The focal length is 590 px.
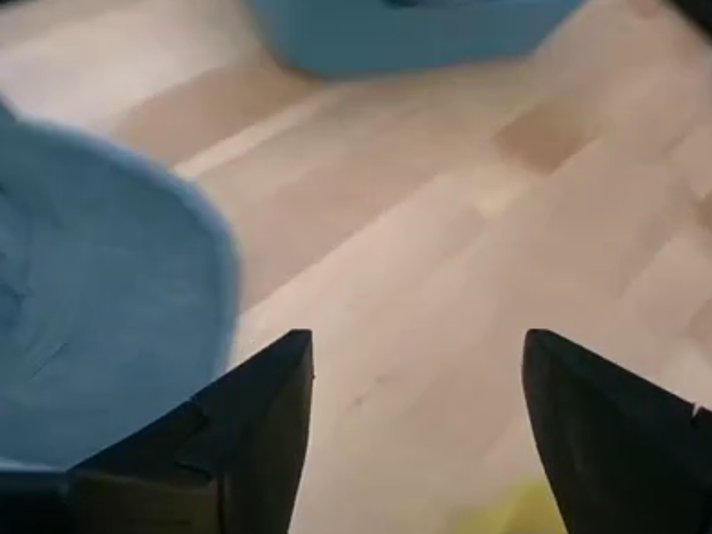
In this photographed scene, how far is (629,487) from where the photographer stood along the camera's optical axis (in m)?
0.073

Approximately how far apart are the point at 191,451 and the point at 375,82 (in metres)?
0.374

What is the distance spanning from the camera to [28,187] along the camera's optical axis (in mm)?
271

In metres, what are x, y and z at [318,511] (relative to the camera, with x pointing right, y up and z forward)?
(-0.018, -0.115, 0.278)

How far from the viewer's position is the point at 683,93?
0.520 metres

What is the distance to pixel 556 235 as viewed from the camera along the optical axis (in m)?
0.401

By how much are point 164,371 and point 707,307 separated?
14.59 inches

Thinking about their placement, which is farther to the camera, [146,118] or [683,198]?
[683,198]

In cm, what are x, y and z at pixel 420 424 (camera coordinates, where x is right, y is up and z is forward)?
(3.4, -8.3, 31.3)

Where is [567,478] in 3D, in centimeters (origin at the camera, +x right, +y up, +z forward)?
(3.2, -3.2, 8.9)

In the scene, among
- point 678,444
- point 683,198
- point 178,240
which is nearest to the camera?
point 678,444

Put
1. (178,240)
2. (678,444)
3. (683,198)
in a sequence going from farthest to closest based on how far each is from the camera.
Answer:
(683,198) → (178,240) → (678,444)

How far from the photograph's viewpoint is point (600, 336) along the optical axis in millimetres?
376

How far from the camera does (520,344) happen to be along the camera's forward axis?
1.164ft

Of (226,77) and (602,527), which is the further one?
(226,77)

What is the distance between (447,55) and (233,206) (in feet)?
0.633

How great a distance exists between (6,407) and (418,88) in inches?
12.63

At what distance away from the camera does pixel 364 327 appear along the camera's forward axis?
326 millimetres

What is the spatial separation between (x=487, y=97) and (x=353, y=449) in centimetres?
27.7

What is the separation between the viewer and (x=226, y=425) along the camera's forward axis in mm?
72

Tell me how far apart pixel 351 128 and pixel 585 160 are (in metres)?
0.185

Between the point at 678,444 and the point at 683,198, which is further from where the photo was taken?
the point at 683,198

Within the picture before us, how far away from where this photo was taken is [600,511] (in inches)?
3.17
